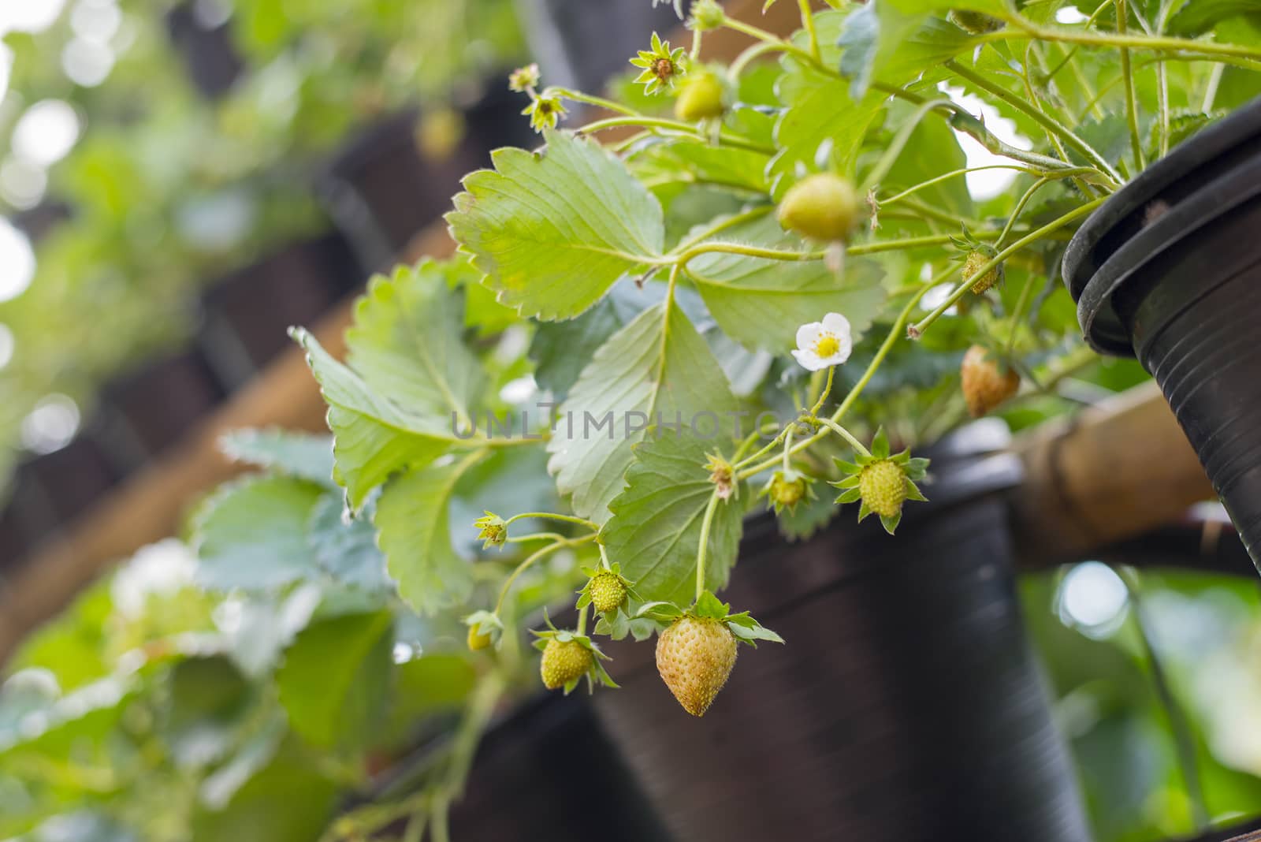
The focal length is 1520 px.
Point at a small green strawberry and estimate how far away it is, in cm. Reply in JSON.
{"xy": [701, 646], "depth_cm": 40.9}
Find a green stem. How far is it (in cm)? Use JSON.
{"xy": [1170, 709], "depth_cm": 62.3}
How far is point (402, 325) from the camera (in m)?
0.54
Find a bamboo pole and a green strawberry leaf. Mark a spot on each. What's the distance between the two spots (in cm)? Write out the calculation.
Bamboo pole: pixel (1103, 478), depth: about 60.5 cm
Green strawberry leaf: pixel (397, 377), depth: about 52.9 cm
Gap across the image: about 27.2 cm
Depth gap = 60.5 - 52.9 = 7.6 cm
Total distance = sqrt(gap across the image^2 + depth gap^2) = sqrt(27.2^2 + 7.6^2) = 28.2 cm
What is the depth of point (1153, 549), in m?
0.63
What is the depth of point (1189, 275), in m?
0.39
